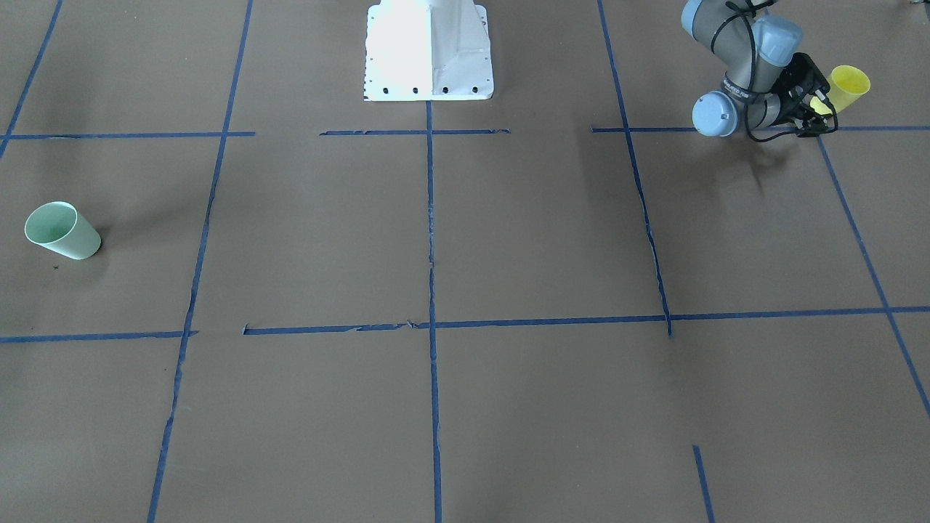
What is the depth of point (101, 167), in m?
0.932
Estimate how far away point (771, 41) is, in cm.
76.6
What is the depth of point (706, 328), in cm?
85.1
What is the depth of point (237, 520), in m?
0.707
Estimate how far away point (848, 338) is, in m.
0.857
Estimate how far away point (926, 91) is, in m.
1.114
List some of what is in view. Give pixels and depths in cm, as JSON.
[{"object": "yellow plastic cup", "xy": [845, 80], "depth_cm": 98.8}, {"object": "green plastic cup", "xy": [57, 226], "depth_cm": 83.3}]
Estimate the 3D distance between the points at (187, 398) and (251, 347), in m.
0.117
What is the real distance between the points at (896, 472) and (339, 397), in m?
0.864
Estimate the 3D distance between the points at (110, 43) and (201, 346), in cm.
72.5
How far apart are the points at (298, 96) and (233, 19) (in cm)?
26.4
